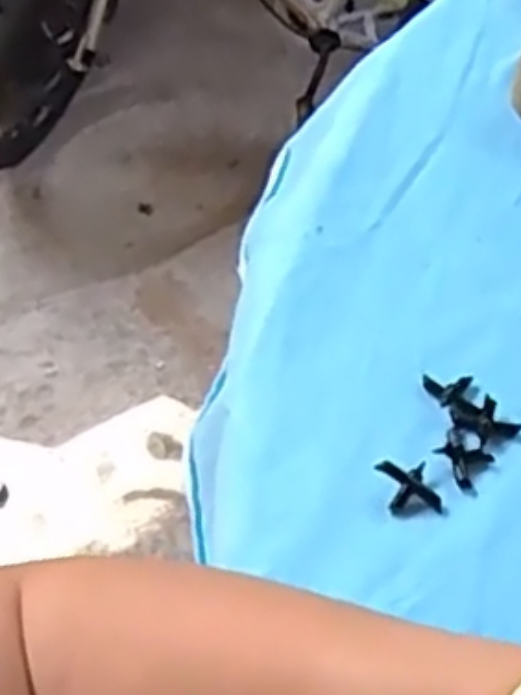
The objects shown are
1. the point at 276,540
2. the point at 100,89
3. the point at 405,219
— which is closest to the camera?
the point at 276,540

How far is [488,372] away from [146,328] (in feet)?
3.93

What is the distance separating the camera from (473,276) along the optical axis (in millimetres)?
472

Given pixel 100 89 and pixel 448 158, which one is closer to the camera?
pixel 448 158

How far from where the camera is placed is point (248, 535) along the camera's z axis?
39.7 centimetres

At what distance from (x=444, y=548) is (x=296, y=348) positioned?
10.5 centimetres

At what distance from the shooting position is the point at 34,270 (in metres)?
1.68

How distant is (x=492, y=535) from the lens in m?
0.39

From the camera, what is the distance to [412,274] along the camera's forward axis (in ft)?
1.55

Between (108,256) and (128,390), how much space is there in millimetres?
291

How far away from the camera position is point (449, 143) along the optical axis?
53.0 centimetres

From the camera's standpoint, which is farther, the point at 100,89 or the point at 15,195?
the point at 100,89

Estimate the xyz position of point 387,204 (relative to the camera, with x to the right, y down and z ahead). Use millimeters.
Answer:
(58, -65, 502)

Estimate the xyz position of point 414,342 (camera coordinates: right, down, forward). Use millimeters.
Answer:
(63, -2, 448)

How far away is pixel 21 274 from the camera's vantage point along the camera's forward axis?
5.490 feet

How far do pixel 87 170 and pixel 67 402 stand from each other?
1.576 feet

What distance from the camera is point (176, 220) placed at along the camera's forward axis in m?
1.76

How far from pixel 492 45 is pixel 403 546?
30.5cm

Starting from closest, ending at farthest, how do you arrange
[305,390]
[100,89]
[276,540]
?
[276,540] < [305,390] < [100,89]

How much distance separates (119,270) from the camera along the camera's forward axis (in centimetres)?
172.2

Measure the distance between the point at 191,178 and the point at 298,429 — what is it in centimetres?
143.1

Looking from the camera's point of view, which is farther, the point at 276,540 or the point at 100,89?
the point at 100,89

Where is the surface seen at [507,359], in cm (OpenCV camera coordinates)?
(10.0, 0.5, 44.4)
